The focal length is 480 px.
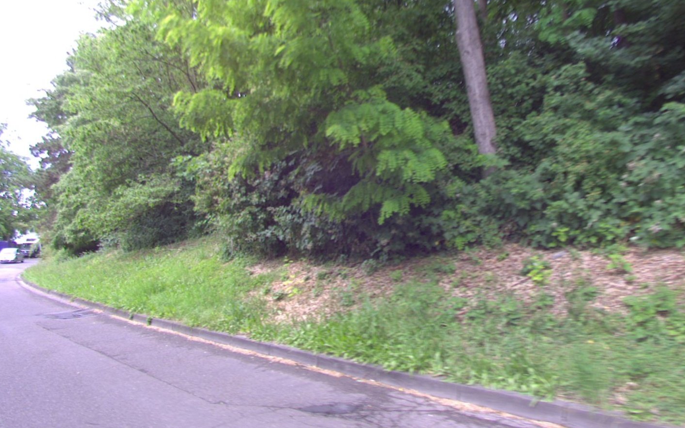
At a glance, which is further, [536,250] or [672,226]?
[536,250]

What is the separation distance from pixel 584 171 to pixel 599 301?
1.99m

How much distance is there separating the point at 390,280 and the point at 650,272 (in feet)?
11.5

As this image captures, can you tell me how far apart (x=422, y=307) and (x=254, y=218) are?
547 centimetres

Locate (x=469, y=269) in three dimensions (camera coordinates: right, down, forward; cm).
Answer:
(189, 80, 702)

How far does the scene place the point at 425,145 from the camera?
7377mm

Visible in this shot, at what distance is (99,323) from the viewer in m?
10.2

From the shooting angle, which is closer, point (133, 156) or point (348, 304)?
point (348, 304)

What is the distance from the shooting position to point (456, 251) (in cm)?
776

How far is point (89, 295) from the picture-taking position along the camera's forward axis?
44.4ft

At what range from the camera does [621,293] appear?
5253 millimetres

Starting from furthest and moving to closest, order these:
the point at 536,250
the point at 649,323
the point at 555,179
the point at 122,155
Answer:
the point at 122,155, the point at 555,179, the point at 536,250, the point at 649,323

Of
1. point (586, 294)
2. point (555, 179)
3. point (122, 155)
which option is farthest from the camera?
point (122, 155)

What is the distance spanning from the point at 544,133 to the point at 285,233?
5791 millimetres

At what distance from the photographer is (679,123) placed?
6.82 meters

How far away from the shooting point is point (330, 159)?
9.52m

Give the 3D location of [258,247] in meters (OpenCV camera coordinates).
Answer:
(-2.12, 0.85, 12.38)

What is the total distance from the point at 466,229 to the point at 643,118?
282cm

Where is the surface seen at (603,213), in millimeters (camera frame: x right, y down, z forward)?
(3488, -7, 6306)

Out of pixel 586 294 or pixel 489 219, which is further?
pixel 489 219

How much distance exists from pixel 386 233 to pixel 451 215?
1.12 m

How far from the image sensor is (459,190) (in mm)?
7783

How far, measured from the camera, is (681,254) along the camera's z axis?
562 centimetres
